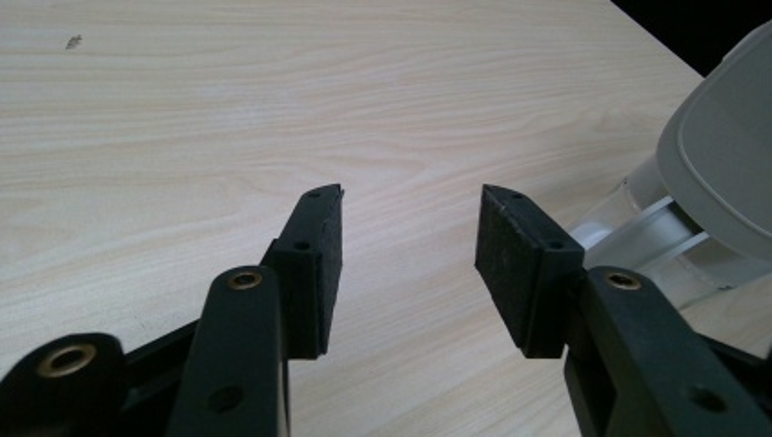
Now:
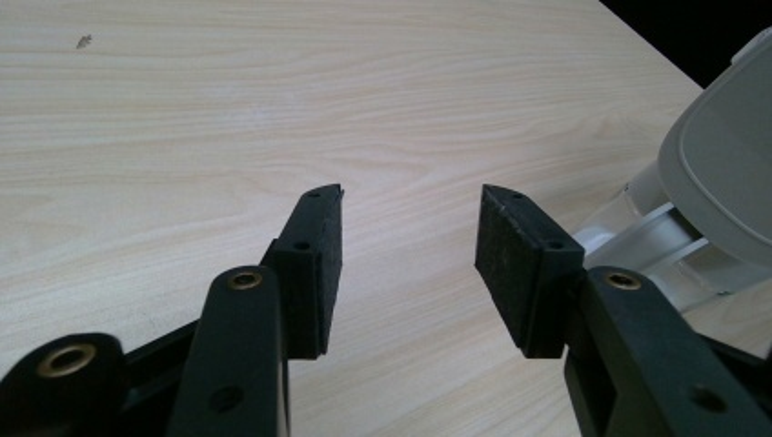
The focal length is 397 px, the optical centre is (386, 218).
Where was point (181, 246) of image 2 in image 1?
[173, 248]
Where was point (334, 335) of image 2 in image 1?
[333, 335]
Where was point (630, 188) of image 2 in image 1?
[629, 182]
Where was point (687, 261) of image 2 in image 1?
[687, 255]
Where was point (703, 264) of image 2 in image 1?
[704, 259]
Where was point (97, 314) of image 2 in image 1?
[88, 318]
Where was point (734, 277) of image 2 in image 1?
[736, 272]
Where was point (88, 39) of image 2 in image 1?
[78, 39]
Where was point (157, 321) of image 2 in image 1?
[149, 324]
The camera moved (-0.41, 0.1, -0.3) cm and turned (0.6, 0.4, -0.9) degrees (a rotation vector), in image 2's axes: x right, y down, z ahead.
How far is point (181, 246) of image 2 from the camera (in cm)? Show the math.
Match in image 1: (173, 248)
Lens distortion: small
With the camera's turn undone = (173, 248) rotated by (-0.6, -0.4, 0.9) degrees = (169, 249)
Shift in x = 169 - 181 = -12 px
Pixels from centre = 169 - 386 = -217 px
Depth = (focal length × move right - pixels from centre × move ahead) / shift = (397 × (-0.41) - (-217) × (-0.3)) / (-12) = (-162.77 - 65.1) / (-12) = -227.87 / (-12) = 19.0 cm
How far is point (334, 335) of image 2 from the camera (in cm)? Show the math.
Match in image 1: (333, 335)
Lens distortion: small
With the camera's turn undone = (333, 335) rotated by (-0.6, -0.4, 0.9) degrees = (328, 339)
Shift in x = 328 - 334 = -6 px, too small to triangulate
Estimated depth ≈ 18.9 cm
